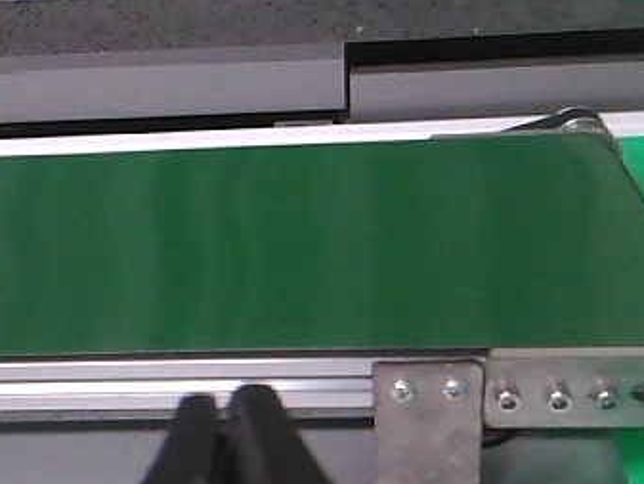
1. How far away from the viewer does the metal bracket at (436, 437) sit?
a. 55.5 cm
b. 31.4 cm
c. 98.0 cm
b
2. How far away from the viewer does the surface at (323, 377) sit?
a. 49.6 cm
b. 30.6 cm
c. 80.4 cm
b
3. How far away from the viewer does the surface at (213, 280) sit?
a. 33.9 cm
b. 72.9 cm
a
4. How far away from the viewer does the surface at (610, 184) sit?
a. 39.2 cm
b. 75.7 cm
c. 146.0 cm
a
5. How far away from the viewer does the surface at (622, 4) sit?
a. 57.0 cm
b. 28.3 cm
a
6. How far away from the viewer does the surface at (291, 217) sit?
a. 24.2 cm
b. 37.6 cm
b
